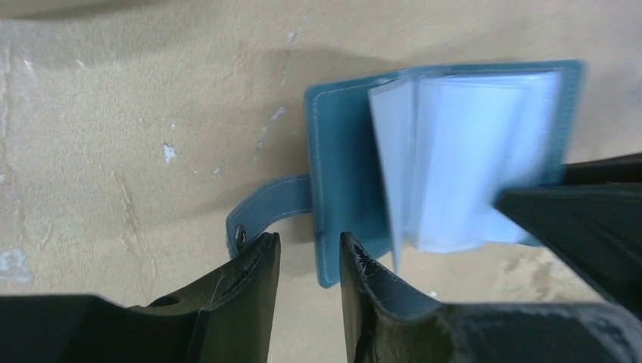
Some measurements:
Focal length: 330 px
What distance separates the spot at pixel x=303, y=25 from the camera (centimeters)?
15.0 centimeters
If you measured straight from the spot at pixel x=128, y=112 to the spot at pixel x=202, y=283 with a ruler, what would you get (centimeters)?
9.3 centimeters
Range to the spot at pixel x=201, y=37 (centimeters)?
13.8 centimeters
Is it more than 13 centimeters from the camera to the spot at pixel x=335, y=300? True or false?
True
